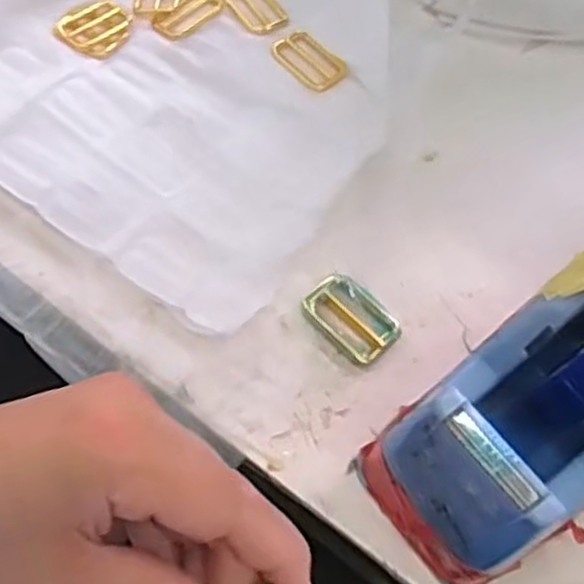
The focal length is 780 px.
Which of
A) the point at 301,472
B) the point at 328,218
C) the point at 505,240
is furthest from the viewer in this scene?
the point at 505,240

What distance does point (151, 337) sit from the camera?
1.297 feet

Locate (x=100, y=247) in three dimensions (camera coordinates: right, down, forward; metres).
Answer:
(-0.102, -0.024, 0.402)

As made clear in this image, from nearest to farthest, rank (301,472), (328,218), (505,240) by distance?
(301,472), (328,218), (505,240)

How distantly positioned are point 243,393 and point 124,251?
0.317 ft

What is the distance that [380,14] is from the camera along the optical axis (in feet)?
1.539

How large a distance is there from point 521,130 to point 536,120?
13 millimetres

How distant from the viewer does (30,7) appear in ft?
1.542

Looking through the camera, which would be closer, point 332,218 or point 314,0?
point 332,218

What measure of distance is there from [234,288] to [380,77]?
16.6cm

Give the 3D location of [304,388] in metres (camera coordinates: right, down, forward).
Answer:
(0.004, 0.047, 0.396)

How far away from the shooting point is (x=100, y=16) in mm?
474

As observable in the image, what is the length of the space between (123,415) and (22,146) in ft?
0.724

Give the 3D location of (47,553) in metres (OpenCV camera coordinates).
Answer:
(-0.079, 0.083, 0.251)

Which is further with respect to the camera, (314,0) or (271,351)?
(314,0)

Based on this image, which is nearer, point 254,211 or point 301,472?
point 301,472

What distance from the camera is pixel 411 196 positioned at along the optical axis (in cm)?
44.2

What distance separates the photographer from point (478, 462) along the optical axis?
0.988 feet

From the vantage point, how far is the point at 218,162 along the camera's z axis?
1.449ft

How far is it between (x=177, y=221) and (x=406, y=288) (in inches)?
5.02

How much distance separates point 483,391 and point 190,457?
151 millimetres

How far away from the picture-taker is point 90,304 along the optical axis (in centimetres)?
39.8

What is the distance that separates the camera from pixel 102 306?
15.66 inches
